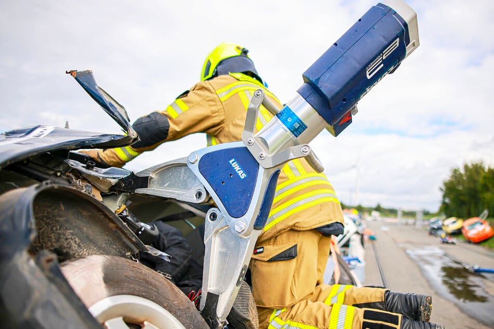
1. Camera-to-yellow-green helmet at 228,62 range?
2.45 m
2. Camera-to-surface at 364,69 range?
1.69 m
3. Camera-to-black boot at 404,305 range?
2.01 m
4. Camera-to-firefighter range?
2.05 m
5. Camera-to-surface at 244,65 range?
2.44 m
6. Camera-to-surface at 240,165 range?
1.76 m
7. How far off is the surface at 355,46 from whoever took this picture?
1.70 m
